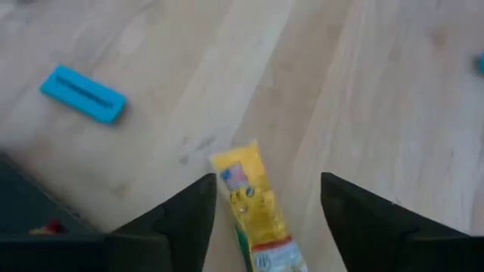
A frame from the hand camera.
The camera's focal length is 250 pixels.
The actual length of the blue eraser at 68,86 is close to 5 cm.
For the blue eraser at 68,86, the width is 2 cm.
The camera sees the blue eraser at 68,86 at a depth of 16 cm.
